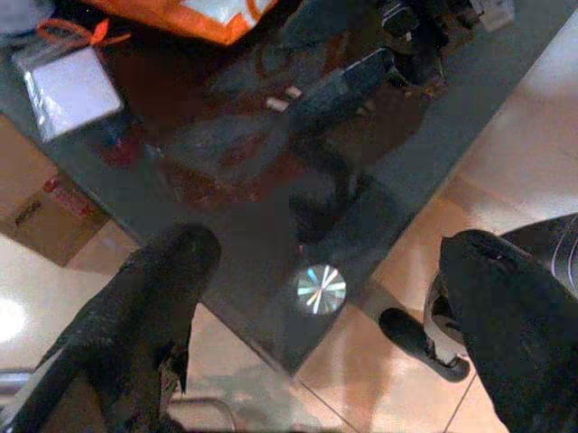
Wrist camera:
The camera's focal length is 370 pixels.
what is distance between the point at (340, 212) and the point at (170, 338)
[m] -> 0.174 m
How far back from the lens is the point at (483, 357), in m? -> 0.079 m
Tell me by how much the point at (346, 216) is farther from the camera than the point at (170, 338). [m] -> 0.161 m
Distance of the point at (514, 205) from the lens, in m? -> 0.771 m
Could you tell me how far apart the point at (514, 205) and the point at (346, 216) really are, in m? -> 0.694 m
